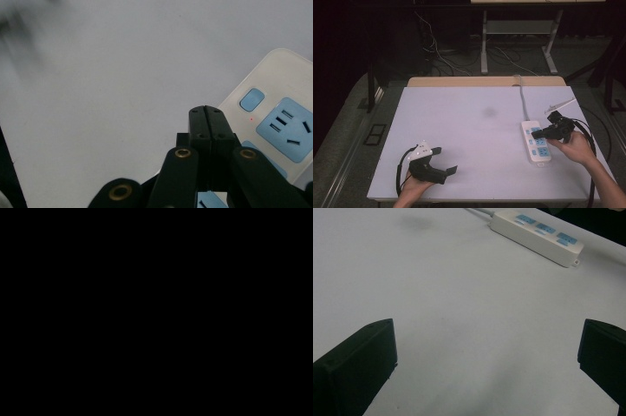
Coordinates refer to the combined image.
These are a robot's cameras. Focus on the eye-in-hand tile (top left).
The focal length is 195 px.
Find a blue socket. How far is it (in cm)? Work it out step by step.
Position in the image: (292, 128)
Opposite edges: (276, 149), (308, 111)
Size in pixels = √((308 − 276)² + (149 − 111)²) = 50 px
Physical size ≈ 3.3 cm
Distance from the camera = focal length × physical size ÷ size in pixels = 195 × 3.3 ÷ 50 = 12.9 cm
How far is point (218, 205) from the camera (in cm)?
12.3
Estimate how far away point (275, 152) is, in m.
0.126
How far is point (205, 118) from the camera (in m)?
0.092
